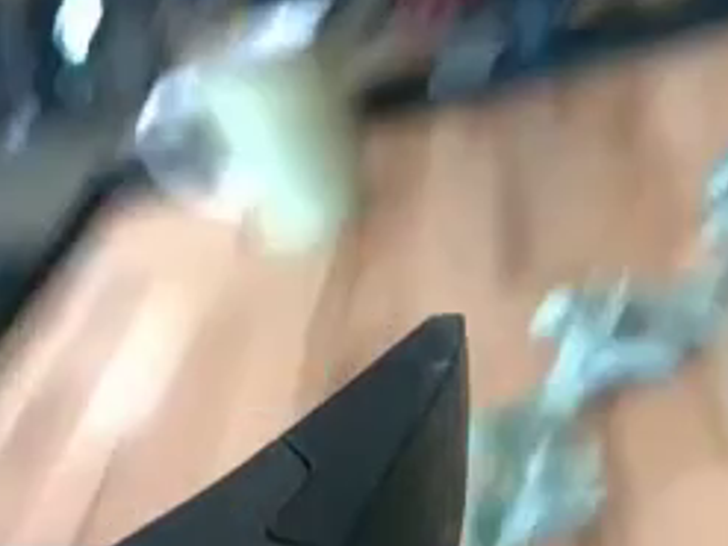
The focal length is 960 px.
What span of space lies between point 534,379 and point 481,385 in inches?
0.79

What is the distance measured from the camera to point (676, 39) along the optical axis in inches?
19.72

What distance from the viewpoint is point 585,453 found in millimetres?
301

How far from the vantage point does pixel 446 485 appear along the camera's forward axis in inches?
3.56

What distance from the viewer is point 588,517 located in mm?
281

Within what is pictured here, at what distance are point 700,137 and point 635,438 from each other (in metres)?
0.180

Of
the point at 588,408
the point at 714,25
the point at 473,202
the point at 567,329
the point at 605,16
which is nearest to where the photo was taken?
the point at 588,408

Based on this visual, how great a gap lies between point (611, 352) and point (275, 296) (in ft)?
0.558

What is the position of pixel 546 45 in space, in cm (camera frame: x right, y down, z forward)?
(10.9, -13.5, 55.3)

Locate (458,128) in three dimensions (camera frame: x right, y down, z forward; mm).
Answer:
(52, -78, 511)

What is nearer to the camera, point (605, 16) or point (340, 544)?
point (340, 544)

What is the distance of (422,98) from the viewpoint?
55.7cm

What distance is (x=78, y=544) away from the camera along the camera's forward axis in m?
0.360

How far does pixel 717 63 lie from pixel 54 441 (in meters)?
0.354

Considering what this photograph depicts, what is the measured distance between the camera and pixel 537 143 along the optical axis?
0.469 m

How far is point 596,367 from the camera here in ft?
1.075

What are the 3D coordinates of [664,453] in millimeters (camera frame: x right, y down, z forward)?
(93, 56, 289)

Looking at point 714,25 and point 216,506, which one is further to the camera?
point 714,25

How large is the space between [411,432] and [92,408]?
0.369m

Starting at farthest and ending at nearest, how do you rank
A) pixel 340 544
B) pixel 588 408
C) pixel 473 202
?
1. pixel 473 202
2. pixel 588 408
3. pixel 340 544

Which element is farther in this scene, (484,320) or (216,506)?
(484,320)

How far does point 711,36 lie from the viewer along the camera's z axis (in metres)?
0.490

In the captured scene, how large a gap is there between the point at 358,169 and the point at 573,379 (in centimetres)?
20.8
